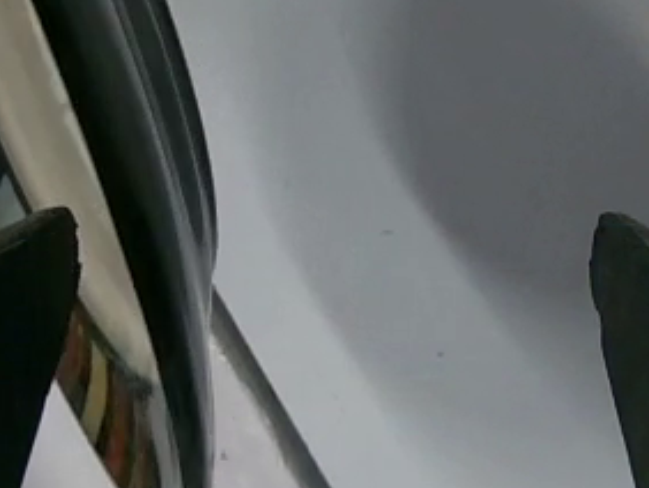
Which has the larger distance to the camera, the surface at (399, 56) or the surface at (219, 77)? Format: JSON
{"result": "surface at (219, 77)"}
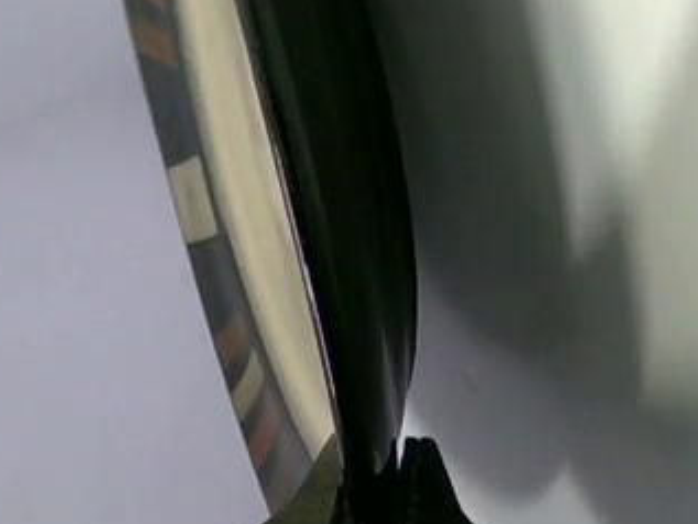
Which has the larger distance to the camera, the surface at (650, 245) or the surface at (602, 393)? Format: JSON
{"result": "surface at (602, 393)"}
